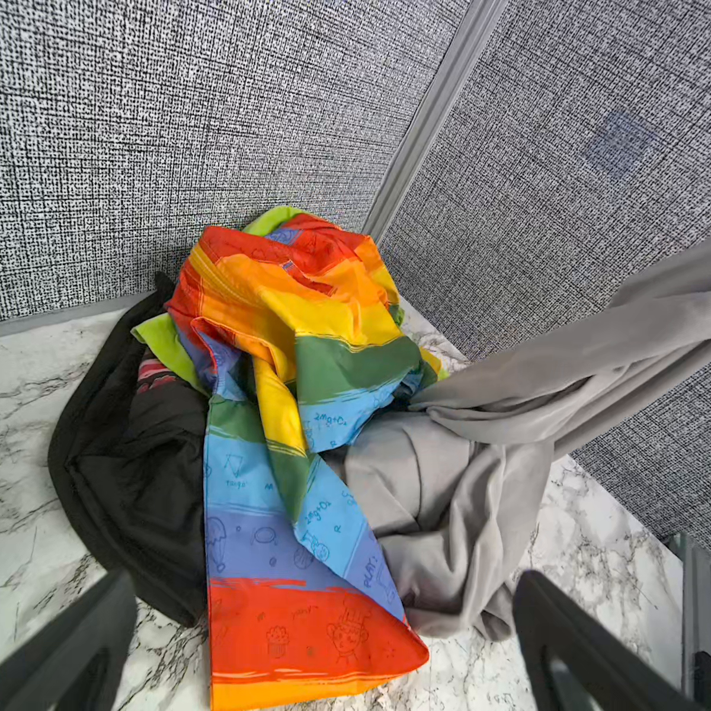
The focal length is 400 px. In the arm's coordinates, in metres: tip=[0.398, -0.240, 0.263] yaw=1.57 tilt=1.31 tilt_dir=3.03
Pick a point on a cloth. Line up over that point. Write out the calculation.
Cloth: at (443, 467)
Where the gripper would land: below the image
Gap right in the image ≈ 0.168 m
Gap up in the image ≈ 0.152 m
Image right, in the arm's axes = (cos(yaw), sin(yaw)) = (cos(1.57), sin(1.57)) = (0.001, 1.000)
Image up, in the arm's axes = (-sin(yaw), cos(yaw)) = (-1.000, 0.001)
Move = gap right × image right + gap up × image up = 0.168 × (0.001, 1.000) + 0.152 × (-1.000, 0.001) = (-0.152, 0.168) m
New position = tip + move = (0.398, -0.240) + (-0.152, 0.168) = (0.246, -0.072) m
Distance to move = √((-0.152)² + 0.168²) = 0.227 m
Lined up to begin with (within 0.02 m)? 0.227 ≥ 0.02, so no
